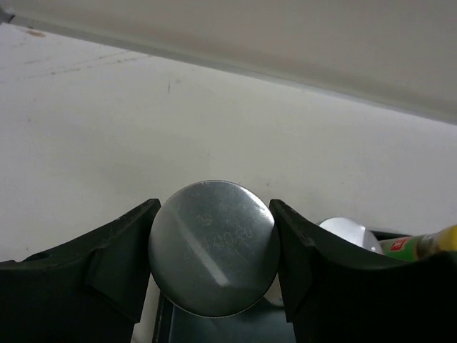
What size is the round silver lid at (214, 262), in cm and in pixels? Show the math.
Real size: about 5.7 cm
Edge pixels: (214, 181), (214, 316)
Size in pixels = 316 - 181 = 135 px
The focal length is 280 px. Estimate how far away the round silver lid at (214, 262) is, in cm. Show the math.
Depth = focal length * real size / size in pixels = 280 * 5.7 / 135 = 11.8 cm
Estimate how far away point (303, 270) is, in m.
0.09
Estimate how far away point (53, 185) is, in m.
0.34
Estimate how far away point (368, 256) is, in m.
0.07
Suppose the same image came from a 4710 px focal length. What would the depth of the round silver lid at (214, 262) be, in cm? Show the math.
Depth = focal length * real size / size in pixels = 4710 * 5.7 / 135 = 198.9 cm
